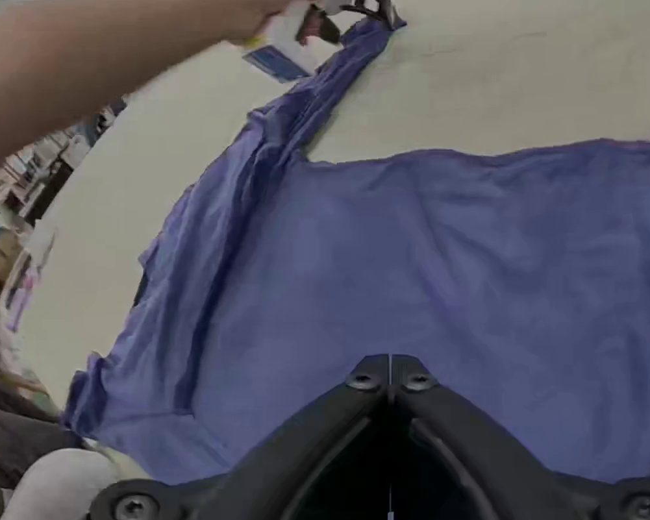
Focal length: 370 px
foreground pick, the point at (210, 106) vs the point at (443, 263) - The point at (443, 263)
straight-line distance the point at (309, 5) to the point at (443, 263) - 35 centimeters
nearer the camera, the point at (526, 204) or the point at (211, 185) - The point at (526, 204)
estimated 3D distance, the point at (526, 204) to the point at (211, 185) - 33 centimeters
